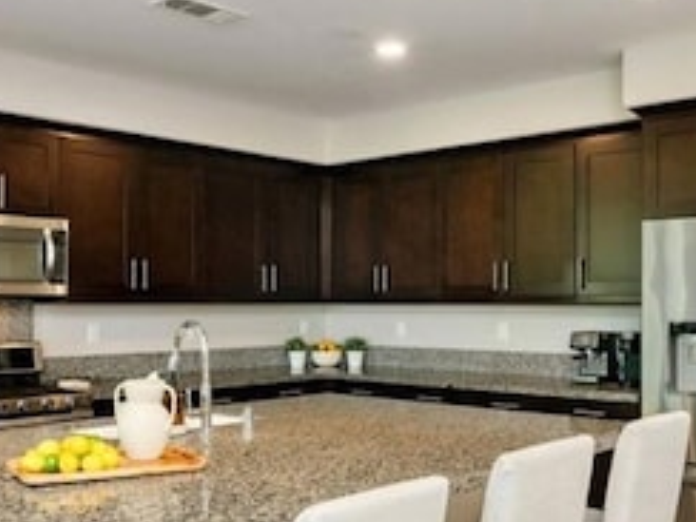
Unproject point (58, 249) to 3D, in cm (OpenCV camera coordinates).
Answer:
(-148, -5, 472)

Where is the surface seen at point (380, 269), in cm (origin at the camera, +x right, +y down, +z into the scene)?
(22, 6, 588)

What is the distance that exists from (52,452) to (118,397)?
26 cm

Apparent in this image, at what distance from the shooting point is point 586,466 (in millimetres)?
2402

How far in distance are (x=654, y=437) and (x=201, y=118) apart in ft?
12.0

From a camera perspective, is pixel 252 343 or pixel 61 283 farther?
pixel 252 343

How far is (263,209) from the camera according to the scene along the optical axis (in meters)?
5.81

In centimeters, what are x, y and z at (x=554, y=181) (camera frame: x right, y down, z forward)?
(117, -45, 505)

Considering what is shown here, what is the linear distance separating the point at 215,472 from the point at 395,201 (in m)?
3.71

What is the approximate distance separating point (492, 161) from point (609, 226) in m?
0.88

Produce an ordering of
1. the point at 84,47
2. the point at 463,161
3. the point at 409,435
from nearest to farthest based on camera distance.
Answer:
the point at 409,435 < the point at 84,47 < the point at 463,161

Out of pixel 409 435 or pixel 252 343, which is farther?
pixel 252 343

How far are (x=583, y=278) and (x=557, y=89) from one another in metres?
1.10

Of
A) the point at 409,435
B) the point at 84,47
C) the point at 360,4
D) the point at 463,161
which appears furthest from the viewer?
the point at 463,161

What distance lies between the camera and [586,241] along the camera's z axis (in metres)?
4.89

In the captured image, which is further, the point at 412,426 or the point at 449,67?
the point at 449,67

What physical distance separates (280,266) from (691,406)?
9.10 ft

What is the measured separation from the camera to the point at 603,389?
15.4 ft

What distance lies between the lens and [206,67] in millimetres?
4905

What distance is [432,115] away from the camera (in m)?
5.74

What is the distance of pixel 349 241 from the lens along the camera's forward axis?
608 cm

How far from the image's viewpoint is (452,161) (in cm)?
555

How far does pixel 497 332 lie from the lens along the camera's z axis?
5662 millimetres
